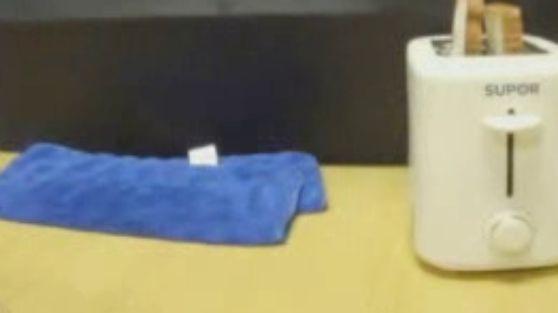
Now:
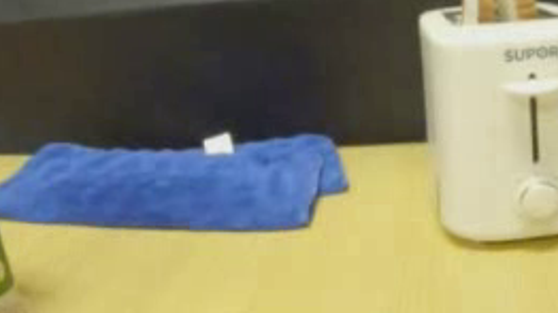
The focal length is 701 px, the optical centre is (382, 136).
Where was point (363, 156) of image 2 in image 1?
[344, 176]
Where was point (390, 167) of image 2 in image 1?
[371, 189]
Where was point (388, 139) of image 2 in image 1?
[371, 161]
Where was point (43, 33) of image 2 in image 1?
[38, 34]
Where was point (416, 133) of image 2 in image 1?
[397, 157]
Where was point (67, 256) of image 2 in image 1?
[42, 257]
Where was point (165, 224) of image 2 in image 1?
[141, 232]
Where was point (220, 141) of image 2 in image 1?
[205, 153]
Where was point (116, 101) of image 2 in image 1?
[104, 106]
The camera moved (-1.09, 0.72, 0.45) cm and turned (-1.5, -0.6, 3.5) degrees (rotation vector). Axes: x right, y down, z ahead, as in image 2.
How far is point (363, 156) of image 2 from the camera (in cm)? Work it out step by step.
Same point in image 1: (344, 176)
Lens distortion: too large to triangulate
Estimated depth ≈ 73.8 cm
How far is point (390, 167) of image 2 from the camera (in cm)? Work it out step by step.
Same point in image 1: (371, 189)
Lens distortion: too large to triangulate
Estimated depth ≈ 69.4 cm
